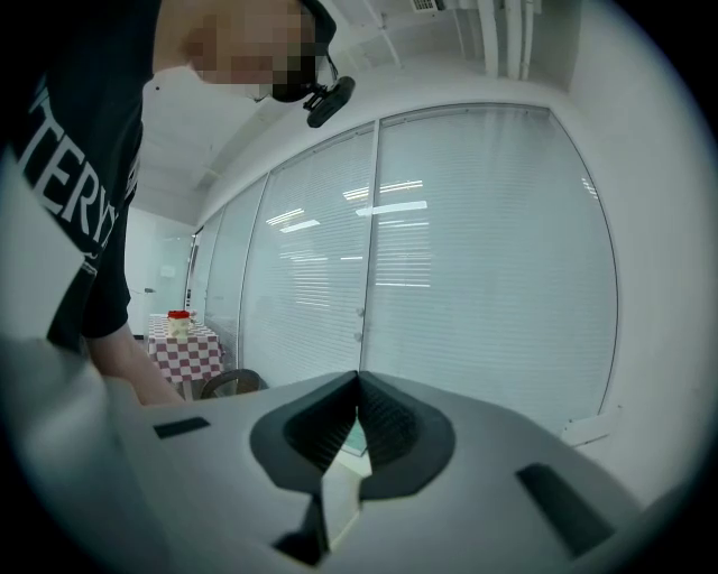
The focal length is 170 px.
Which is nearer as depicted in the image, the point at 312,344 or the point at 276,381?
the point at 312,344

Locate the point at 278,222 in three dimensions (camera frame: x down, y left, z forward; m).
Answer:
(-0.430, 0.543, 1.033)

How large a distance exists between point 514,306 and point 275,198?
4.907 ft

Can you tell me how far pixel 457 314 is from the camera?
0.540 m

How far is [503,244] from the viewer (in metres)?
0.481

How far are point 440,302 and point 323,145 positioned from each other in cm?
119.6

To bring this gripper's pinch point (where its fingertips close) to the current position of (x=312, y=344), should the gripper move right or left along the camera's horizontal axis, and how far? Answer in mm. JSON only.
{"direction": "left", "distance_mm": 228}

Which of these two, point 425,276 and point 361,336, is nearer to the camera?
point 425,276

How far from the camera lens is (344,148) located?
0.864 metres

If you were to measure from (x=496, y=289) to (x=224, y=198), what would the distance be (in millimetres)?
2743

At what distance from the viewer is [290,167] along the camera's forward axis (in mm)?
1089

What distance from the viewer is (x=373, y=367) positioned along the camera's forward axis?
0.661 meters

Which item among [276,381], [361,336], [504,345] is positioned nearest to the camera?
[504,345]

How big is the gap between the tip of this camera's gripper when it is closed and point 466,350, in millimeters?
575

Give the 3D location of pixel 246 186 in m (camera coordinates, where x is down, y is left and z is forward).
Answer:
(-1.014, 1.151, 1.381)

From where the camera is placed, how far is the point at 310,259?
86.1 centimetres

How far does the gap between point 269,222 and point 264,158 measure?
0.904 meters

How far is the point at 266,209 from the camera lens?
113.4cm

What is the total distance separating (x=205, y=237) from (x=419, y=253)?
9.281 feet

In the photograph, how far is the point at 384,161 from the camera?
738 mm

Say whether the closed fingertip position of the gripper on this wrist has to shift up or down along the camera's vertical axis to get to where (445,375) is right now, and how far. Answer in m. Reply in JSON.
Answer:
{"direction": "down", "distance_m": 0.265}

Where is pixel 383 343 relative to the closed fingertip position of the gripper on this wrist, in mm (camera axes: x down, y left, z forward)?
(175, -99, 547)

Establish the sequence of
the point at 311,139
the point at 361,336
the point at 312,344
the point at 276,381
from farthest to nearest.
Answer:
the point at 311,139, the point at 276,381, the point at 312,344, the point at 361,336

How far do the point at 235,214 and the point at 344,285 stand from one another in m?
1.575

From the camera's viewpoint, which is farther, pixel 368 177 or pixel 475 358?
pixel 368 177

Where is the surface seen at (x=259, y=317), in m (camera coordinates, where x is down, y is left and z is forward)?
(0.206, 0.662, 1.016)

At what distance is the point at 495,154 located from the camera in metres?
0.493
